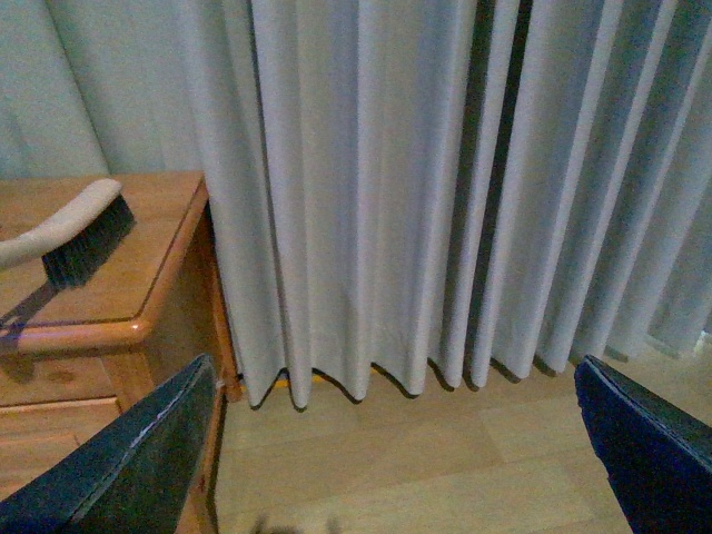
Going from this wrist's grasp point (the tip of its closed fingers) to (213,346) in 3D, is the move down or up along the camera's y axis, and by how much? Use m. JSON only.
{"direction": "down", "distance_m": 0.113}

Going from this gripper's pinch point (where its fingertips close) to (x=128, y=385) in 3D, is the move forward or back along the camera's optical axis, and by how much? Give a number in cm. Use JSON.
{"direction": "forward", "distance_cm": 33.3}

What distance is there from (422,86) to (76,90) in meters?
0.519

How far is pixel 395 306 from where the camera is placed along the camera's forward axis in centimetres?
91.7

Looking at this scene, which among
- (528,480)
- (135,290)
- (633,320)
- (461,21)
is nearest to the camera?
(135,290)

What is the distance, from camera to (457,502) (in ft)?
2.505

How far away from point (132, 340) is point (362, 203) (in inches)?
16.46

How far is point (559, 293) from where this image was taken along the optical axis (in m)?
0.974

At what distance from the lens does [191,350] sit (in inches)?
24.51

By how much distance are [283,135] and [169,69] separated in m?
0.199

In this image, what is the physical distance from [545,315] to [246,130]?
761 millimetres

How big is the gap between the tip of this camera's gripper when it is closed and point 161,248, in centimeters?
45.8

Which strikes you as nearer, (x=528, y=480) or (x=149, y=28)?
(x=149, y=28)

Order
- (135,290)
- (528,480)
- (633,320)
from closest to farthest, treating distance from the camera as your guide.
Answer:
(135,290) → (528,480) → (633,320)

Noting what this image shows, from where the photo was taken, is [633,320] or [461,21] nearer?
[461,21]

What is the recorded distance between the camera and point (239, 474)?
31.71 inches

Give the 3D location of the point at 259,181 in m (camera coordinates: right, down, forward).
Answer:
(-0.163, -0.152, 0.745)

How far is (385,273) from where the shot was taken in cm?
86.3

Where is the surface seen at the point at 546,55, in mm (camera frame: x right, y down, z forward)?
(286, -327, 661)

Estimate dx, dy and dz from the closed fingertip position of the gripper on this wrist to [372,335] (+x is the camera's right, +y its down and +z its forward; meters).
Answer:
(0.025, 0.112, 0.844)

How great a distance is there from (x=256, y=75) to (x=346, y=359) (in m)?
0.549

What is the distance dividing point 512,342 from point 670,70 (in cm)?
59.3

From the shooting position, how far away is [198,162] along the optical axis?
73.6cm

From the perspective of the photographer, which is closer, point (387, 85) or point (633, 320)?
point (387, 85)

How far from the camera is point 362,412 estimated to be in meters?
0.925

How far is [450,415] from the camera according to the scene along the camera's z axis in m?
0.925

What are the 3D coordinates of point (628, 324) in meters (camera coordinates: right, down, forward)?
(0.650, 0.125, 1.052)
